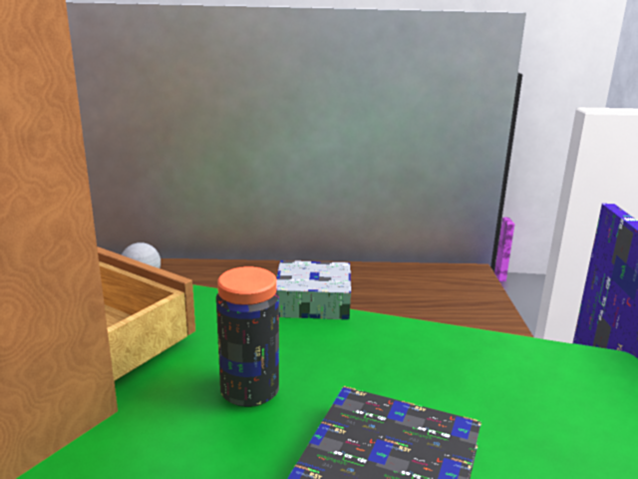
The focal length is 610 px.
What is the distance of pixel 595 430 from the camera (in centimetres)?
61.2

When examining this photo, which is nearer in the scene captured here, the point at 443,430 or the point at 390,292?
the point at 443,430

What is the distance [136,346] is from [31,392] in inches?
5.57

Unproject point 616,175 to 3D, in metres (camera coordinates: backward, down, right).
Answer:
(-1.625, -0.170, 0.788)

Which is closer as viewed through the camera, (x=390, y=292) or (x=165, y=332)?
(x=165, y=332)

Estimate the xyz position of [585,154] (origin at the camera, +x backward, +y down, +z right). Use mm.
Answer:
(-1603, -223, 696)

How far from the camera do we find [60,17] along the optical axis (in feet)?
1.557

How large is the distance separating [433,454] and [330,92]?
0.548 metres

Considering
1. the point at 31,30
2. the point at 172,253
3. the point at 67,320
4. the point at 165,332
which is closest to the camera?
the point at 31,30

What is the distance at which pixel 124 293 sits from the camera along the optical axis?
760mm

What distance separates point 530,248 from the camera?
282.9cm

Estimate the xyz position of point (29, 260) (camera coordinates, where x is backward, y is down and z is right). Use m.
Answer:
(-0.500, 0.017, -0.236)

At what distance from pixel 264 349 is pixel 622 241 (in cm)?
57.7

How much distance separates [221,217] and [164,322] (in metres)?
0.310

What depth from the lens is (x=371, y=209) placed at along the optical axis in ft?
3.176

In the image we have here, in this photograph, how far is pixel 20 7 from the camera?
44.7cm

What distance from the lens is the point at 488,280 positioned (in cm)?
92.3

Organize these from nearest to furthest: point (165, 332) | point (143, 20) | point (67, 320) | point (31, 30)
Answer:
1. point (31, 30)
2. point (67, 320)
3. point (165, 332)
4. point (143, 20)

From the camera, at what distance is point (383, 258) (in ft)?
3.285

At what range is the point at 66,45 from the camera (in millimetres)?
484

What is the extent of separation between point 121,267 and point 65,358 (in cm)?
22.0

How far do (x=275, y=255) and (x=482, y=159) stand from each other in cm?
35.9
